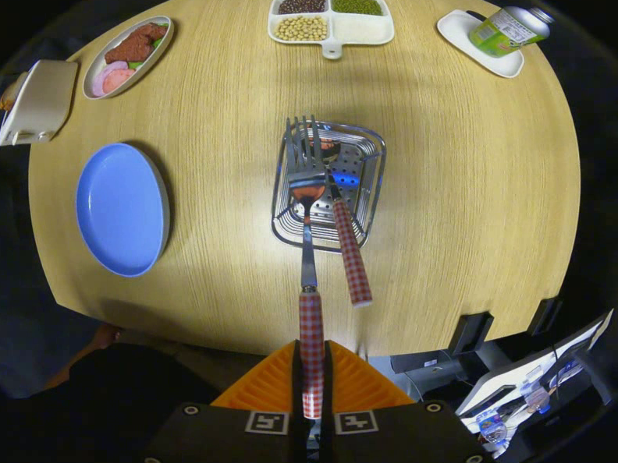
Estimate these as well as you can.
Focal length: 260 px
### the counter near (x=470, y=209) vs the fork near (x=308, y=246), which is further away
counter

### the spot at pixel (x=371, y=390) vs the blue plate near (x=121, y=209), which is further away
blue plate near (x=121, y=209)

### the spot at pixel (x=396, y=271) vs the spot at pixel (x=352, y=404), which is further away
spot at pixel (x=396, y=271)

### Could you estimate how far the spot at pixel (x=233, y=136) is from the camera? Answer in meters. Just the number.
0.269

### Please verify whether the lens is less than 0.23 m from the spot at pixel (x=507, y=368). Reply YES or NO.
NO

